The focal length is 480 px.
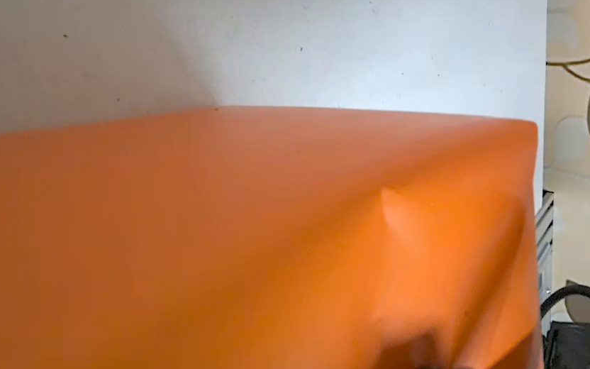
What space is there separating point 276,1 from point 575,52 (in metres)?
0.53

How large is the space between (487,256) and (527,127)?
0.140ft

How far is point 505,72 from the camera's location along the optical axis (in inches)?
17.28

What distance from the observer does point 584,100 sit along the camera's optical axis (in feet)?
1.88

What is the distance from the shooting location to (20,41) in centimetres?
16.0

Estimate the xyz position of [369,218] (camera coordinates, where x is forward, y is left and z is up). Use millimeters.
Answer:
(84, -13, -5)

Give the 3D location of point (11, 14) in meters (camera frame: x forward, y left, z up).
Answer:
(0.157, 0.074, 0.045)

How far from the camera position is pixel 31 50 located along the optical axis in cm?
16.2

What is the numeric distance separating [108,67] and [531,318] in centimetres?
15.0

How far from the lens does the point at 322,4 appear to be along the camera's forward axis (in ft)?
0.79

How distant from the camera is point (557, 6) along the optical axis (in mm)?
566

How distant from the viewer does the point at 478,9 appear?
37.2 cm

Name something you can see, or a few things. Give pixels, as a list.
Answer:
- paper (137, 291)

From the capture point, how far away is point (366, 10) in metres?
0.26
